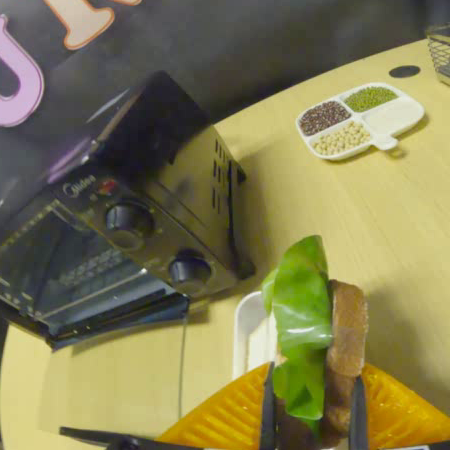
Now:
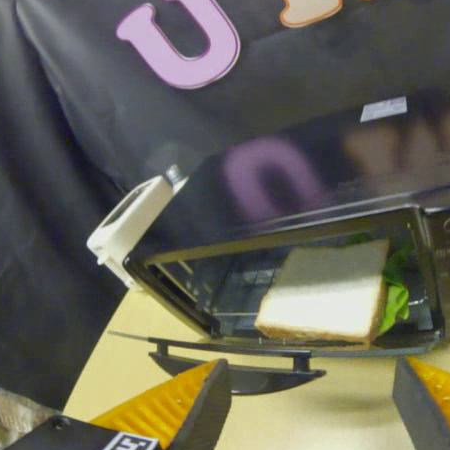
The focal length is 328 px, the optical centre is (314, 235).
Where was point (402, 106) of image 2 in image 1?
[118, 98]
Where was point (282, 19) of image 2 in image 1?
[66, 44]
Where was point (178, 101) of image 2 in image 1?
[11, 138]
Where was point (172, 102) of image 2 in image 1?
[6, 141]
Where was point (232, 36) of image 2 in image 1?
[34, 69]
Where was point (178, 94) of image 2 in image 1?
[9, 132]
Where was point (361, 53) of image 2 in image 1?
[139, 53]
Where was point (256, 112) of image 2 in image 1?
[69, 132]
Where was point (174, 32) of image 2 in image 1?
out of view
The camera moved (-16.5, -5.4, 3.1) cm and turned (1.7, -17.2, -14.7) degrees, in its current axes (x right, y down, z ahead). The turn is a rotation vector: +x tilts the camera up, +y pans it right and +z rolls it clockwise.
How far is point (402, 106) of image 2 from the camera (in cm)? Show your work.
In image 1: (118, 98)
Lens distortion: too large to triangulate
Depth by eye ≈ 31.8 cm
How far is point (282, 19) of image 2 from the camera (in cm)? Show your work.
In image 1: (66, 44)
Lens distortion: too large to triangulate
Depth by eye ≈ 49.6 cm
